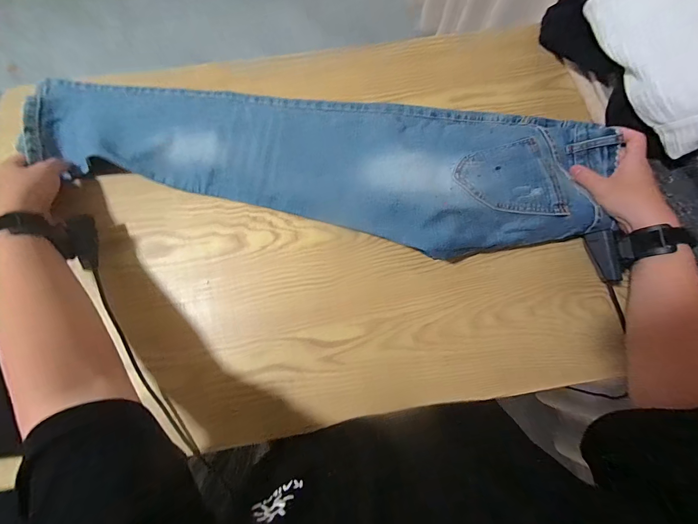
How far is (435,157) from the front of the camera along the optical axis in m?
0.427

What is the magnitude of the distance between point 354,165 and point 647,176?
37.8 centimetres

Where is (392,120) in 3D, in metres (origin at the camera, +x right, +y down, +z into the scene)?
(0.069, -0.224, 0.465)

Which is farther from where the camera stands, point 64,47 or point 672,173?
point 64,47

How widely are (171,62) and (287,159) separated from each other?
1.478 meters

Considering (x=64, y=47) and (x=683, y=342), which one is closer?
(x=683, y=342)

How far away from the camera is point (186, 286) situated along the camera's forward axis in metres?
0.422

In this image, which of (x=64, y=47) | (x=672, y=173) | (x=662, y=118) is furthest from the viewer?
(x=64, y=47)

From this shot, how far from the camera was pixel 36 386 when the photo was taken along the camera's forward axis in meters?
0.266

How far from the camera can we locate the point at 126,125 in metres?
0.438

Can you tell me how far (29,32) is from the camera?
1.344m

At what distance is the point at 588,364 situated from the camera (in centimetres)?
39.8

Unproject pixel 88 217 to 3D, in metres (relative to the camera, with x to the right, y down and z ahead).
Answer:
(-0.365, -0.062, 0.410)

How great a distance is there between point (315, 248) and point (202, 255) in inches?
6.51

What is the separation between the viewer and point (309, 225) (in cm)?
44.2

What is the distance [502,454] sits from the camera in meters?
0.380

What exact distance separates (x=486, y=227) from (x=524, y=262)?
0.101 meters

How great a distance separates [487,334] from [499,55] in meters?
0.481

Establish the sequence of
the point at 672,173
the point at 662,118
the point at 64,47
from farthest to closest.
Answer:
1. the point at 64,47
2. the point at 672,173
3. the point at 662,118

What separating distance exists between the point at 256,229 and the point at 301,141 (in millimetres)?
155

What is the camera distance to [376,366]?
411 millimetres

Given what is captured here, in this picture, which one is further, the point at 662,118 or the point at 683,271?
the point at 662,118

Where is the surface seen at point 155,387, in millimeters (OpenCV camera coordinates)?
(-257, 166, 389)
